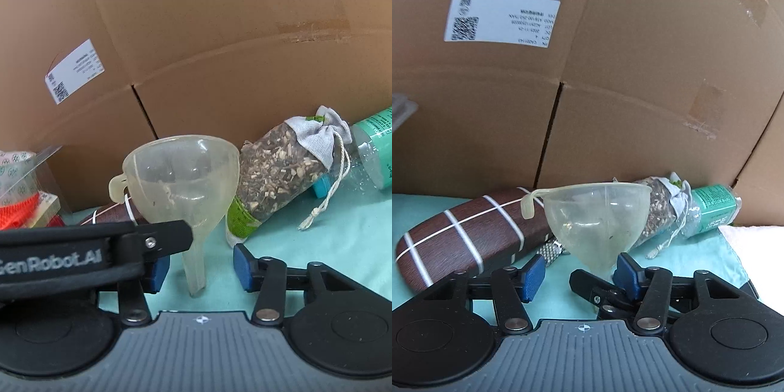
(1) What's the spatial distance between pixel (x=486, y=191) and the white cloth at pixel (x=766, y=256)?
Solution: approx. 473 mm
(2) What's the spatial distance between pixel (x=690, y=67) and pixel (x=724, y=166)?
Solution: approx. 184 mm
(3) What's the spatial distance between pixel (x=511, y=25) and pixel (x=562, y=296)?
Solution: approx. 213 mm
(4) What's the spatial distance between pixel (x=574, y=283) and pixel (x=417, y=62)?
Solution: approx. 203 mm
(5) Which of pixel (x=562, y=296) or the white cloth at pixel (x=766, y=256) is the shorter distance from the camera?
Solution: pixel (x=562, y=296)
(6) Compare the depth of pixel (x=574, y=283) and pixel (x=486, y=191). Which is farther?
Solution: pixel (x=486, y=191)
